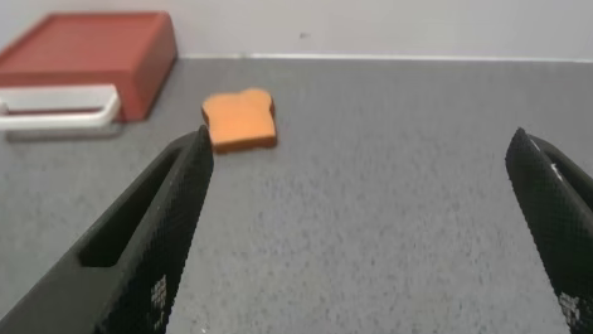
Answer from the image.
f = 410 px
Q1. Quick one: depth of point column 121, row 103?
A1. 55.4 cm

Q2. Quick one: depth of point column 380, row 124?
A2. 56.0 cm

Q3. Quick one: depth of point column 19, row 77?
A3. 53.2 cm

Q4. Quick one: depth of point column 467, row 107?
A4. 58.6 cm

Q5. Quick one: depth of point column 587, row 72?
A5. 66.0 cm

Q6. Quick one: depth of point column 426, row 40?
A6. 69.8 cm

